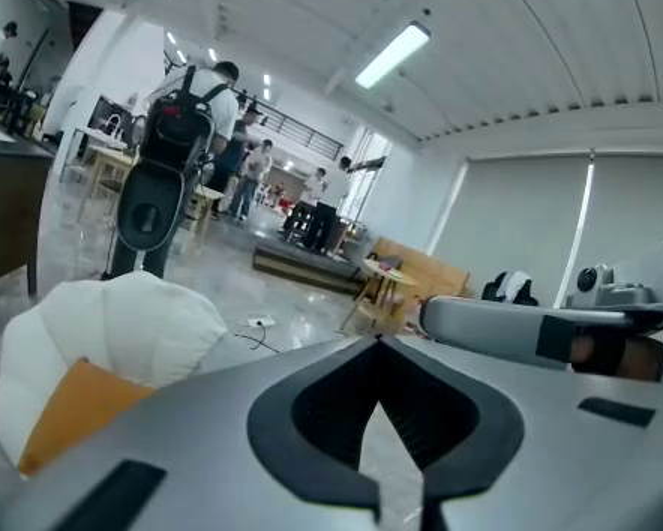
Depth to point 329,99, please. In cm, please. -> 287.9 centimeters
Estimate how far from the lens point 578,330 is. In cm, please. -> 6.4 centimeters
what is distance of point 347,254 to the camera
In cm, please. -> 450.9 centimeters
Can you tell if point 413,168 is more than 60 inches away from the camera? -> Yep
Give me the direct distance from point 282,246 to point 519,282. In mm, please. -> 3066 millimeters
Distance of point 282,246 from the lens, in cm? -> 349.2 centimeters
